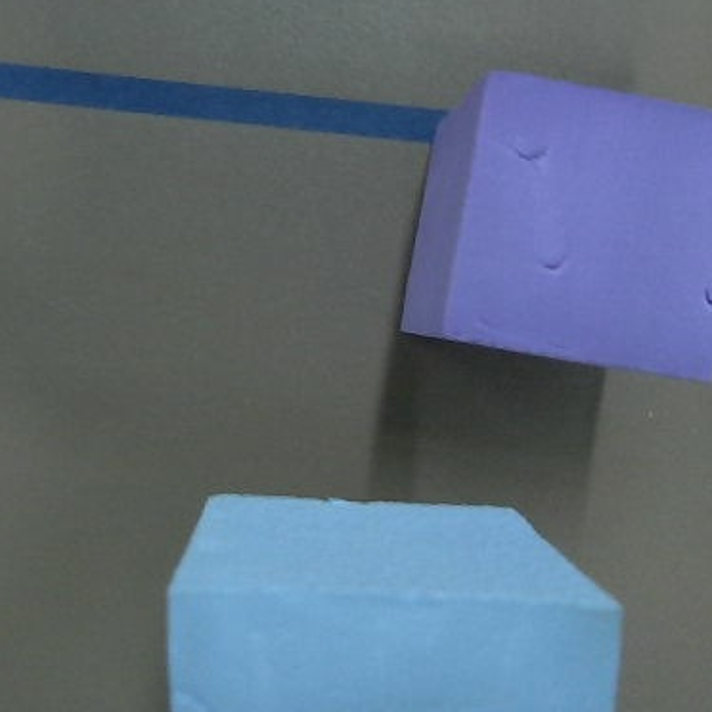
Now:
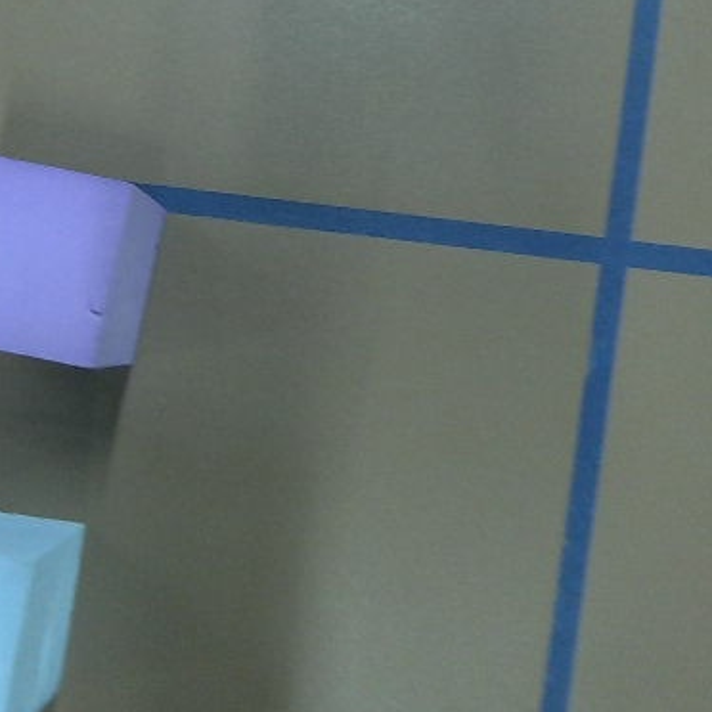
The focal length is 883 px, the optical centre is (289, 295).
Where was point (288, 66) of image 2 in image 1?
out of view
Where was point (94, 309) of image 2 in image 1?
[711, 298]
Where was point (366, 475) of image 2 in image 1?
out of view
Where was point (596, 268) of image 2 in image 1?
out of view
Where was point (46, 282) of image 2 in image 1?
[642, 260]
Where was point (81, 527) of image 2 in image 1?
hidden
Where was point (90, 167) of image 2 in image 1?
hidden
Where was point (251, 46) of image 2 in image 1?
out of view
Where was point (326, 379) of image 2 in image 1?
out of view
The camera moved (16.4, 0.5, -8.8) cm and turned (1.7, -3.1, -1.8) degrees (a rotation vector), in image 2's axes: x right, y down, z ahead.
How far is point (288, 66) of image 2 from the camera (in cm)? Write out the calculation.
Same point in image 1: out of view, so can't triangulate
Depth by eye ≈ 34.0 cm
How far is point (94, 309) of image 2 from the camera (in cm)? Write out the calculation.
Same point in image 1: (711, 298)
Lens distortion: small
Corrected for the turn = (711, 298) rotated by (-1.7, 3.1, 1.8) degrees = (771, 339)
Parallax in x = 771 - 94 = 677 px
Pixels from centre = 771 - 289 = 482 px
Depth = (focal length * move right - pixels from centre * move ahead) / parallax = (883 * 16.4 - 482 * (-8.8)) / 677 = (14481.2 - (-4241.6)) / 677 = 18722.8 / 677 = 27.7 cm
